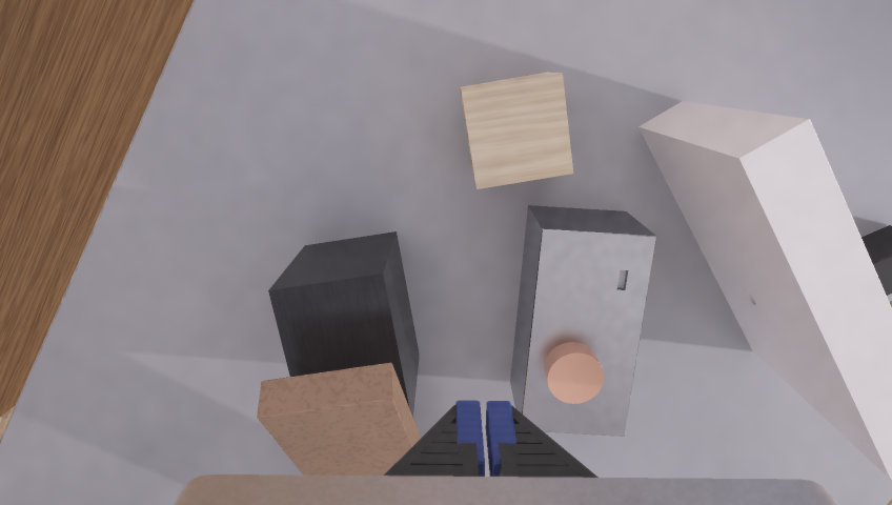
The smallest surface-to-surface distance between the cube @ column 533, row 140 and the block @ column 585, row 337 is 26 mm.
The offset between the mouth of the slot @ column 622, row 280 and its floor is 4 mm.
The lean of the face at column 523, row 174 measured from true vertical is 90°.
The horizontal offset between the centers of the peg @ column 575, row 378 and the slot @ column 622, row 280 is 60 mm.
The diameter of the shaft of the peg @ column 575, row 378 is 32 mm.
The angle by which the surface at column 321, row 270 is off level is 90°.
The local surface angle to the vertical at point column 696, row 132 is 0°.
